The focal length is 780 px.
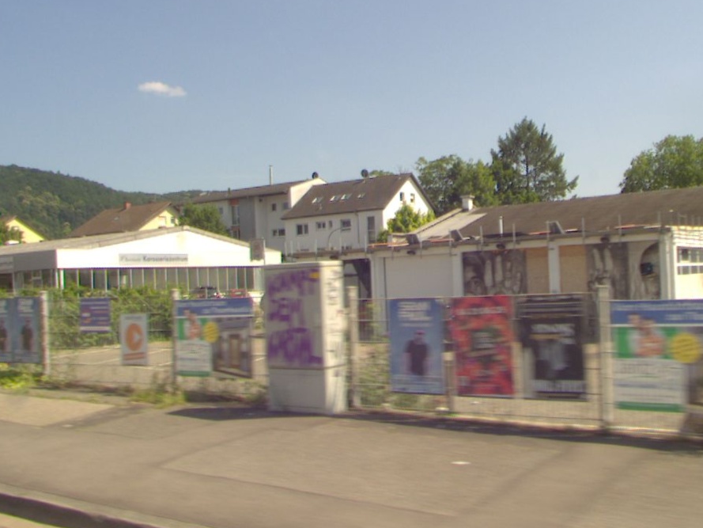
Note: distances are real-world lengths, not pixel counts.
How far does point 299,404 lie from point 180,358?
2095 mm

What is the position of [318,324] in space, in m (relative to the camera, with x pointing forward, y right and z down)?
(7.37, -0.30, 0.56)

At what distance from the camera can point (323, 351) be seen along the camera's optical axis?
24.2 feet

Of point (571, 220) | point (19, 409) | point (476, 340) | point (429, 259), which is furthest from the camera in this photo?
point (571, 220)

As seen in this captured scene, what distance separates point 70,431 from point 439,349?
3.52 m

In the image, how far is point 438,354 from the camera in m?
7.08

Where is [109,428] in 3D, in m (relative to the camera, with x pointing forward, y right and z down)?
(7.39, -2.24, 1.48)

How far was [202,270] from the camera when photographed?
192 feet

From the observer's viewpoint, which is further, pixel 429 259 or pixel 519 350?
pixel 429 259

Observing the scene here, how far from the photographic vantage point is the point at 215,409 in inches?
319

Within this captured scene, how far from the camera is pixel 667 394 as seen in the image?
5853 millimetres

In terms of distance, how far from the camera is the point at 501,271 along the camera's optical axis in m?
27.8

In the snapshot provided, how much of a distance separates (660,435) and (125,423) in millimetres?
6852

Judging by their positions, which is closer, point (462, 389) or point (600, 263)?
point (462, 389)

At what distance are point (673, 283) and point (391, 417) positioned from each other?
19.5m

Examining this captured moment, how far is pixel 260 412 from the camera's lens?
7.81 m

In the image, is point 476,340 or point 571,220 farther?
point 571,220

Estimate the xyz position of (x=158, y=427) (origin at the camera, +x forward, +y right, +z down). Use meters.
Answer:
(7.32, -1.78, 1.47)

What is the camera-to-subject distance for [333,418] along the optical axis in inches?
287

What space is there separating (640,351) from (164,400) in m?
5.03

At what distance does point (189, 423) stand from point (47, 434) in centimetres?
129

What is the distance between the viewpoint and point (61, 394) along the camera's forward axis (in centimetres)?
956

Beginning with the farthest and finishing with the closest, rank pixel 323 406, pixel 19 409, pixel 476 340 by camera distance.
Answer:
pixel 19 409
pixel 323 406
pixel 476 340
